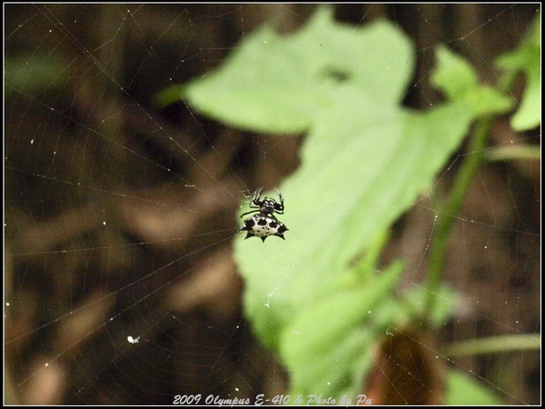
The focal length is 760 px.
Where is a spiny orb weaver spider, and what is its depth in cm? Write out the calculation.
Position in the image: (264, 217)
Endpoints: (262, 240), (276, 189)
Apparent size = sqrt((276 - 262)^2 + (240 - 189)^2) = 53 px
True size: about 1.1 cm
Depth = focal length * true size / apparent size = 760 * 1.1 / 53 = 15.8 cm
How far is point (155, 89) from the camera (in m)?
0.182
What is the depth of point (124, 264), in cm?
20.3
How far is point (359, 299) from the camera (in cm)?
14.4
